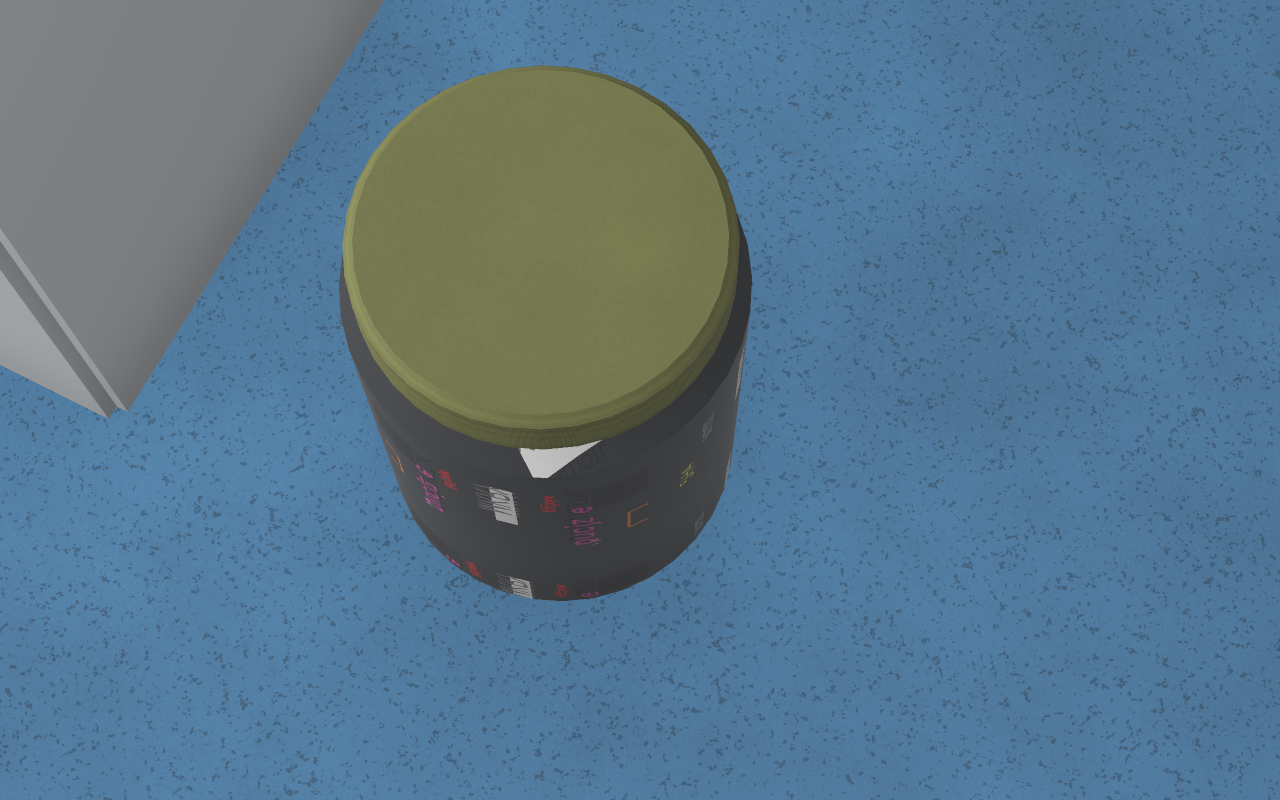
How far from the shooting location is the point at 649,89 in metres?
0.513

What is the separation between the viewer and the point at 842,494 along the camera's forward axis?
1.568ft

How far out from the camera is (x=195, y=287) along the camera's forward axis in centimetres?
49.0

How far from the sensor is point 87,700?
462 mm

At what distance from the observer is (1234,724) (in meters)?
0.460

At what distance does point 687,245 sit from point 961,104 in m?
0.162

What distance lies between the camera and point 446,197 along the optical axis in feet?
1.233

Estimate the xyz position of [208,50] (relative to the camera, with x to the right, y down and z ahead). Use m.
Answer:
(-0.091, -0.073, 0.439)

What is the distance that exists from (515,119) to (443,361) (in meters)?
0.049

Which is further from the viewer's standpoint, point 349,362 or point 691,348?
point 349,362

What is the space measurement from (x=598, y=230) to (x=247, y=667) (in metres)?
0.151

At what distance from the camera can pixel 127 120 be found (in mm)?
418

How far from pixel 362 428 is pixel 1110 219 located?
0.606ft

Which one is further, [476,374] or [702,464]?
[702,464]

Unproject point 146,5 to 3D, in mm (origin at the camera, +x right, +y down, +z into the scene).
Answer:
(-95, -76, 404)

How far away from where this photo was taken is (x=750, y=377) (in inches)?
19.20

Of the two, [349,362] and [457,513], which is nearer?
[457,513]
